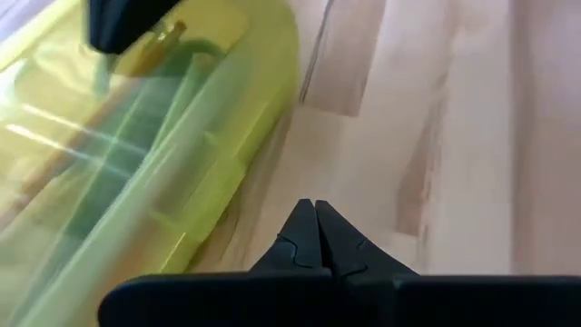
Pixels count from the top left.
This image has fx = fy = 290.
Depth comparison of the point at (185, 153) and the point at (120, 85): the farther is the point at (120, 85).
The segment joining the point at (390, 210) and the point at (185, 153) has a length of 11.2 centimeters.
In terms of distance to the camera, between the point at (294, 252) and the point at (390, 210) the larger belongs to the point at (390, 210).
